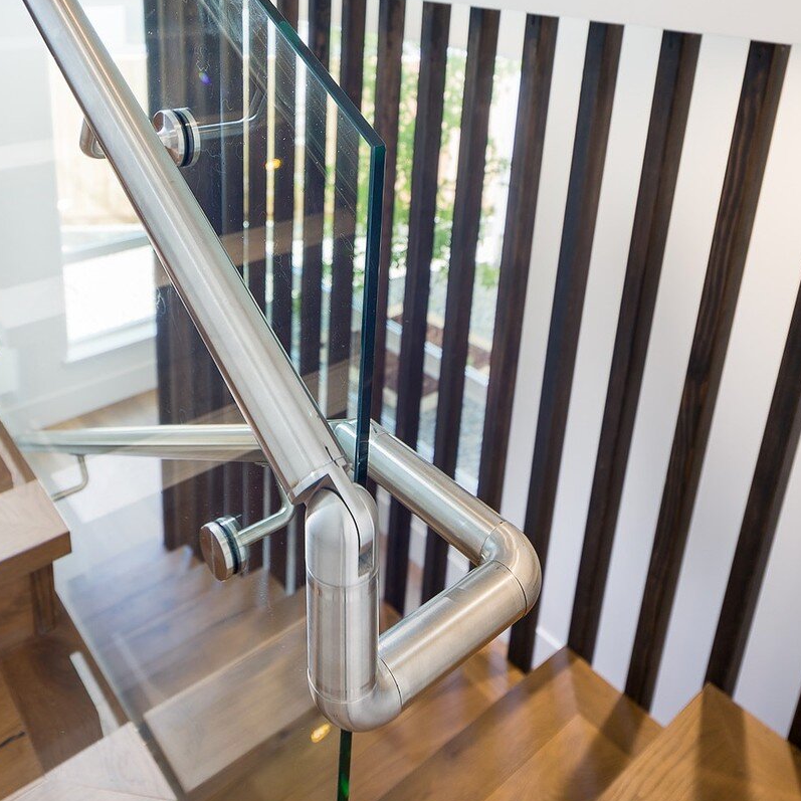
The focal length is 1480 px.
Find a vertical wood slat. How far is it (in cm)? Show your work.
Location: (707, 357)
Endpoints: (641, 704), (772, 47)
Span in the image = √((772 − 641)² + (704 − 47)²) = 670 px
Actual span ≈ 130.3 cm
Distance = focal length × actual span / span in the image = 1480 × 130.3 / 670 = 287.8 cm
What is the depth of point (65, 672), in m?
2.54
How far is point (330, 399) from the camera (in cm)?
168.6
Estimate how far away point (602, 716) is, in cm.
330.5
